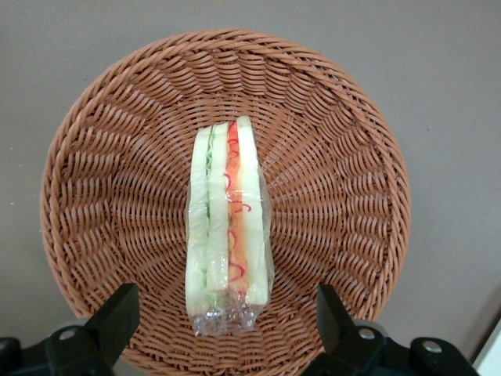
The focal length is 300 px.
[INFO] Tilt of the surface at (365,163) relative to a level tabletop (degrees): 64°
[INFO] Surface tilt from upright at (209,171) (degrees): 45°
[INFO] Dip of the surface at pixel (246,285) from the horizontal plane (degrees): 28°
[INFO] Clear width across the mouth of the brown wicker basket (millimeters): 266 millimetres
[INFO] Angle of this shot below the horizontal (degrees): 82°
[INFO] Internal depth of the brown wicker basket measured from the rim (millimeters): 46 millimetres
